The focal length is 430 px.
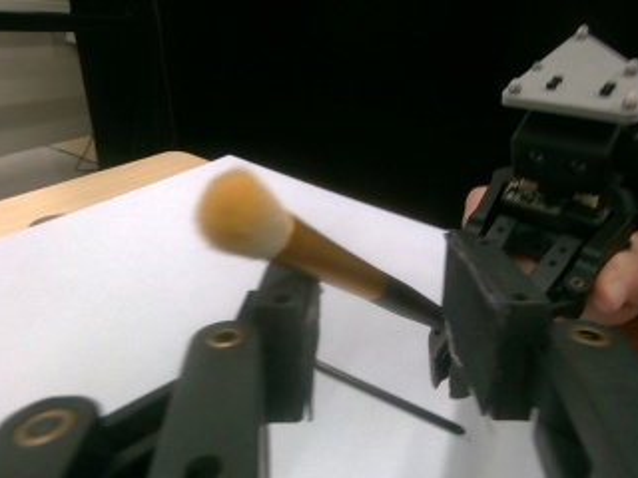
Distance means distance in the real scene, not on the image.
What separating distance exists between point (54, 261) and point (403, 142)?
876 millimetres

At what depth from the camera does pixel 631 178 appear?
188 millimetres

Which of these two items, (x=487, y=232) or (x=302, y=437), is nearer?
(x=487, y=232)

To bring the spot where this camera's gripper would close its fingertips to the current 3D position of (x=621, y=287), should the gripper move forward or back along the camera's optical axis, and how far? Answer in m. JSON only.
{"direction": "forward", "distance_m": 0.069}

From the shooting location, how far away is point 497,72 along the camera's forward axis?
929 mm

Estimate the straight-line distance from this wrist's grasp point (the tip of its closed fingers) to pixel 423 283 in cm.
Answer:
32.0

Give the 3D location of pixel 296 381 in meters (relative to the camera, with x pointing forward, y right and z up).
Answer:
(0.075, -0.004, -0.025)

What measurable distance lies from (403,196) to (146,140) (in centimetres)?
87.6

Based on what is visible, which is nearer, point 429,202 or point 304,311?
point 304,311

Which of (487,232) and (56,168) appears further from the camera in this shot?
(56,168)

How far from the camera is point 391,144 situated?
110.2 centimetres

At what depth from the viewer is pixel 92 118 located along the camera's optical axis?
1.291 metres

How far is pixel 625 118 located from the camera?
0.161 meters

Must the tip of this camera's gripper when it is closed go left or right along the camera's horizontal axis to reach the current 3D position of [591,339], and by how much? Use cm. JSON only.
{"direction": "right", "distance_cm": 2.7}

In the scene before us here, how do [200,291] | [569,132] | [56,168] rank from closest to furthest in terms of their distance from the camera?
1. [569,132]
2. [200,291]
3. [56,168]

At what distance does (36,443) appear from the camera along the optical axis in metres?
0.053

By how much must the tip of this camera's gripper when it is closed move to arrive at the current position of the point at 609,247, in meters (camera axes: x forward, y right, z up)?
(0.074, 0.115, 0.003)

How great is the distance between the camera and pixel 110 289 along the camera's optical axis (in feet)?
1.154

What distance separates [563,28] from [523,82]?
856 millimetres

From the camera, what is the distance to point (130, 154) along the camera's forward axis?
1436 mm

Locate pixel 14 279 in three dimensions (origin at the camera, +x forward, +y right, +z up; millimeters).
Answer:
(345, -235, -32)

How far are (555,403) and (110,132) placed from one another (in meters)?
1.496

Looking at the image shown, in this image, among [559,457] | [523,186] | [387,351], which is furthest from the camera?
[387,351]

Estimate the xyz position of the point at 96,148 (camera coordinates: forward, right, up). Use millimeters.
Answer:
(1344, -673, 275)

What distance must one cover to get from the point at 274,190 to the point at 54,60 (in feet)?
4.578

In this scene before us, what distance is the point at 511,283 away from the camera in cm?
7.6

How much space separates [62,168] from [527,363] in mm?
2125
